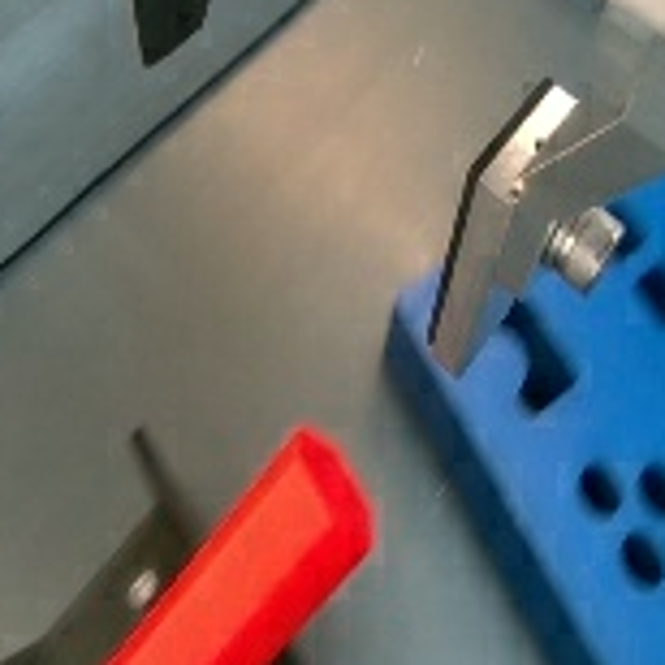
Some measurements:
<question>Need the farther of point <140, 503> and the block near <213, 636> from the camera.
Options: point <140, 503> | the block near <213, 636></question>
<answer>point <140, 503></answer>
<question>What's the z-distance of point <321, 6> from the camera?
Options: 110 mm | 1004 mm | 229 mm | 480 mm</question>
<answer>480 mm</answer>
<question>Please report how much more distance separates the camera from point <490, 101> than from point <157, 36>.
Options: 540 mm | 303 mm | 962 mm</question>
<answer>303 mm</answer>
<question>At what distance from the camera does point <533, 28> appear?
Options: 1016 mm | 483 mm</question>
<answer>483 mm</answer>
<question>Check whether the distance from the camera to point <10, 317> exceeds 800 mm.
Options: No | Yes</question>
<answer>No</answer>
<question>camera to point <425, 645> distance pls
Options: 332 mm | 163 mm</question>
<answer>332 mm</answer>
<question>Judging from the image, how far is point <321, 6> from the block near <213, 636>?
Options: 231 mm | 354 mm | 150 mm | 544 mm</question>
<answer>354 mm</answer>
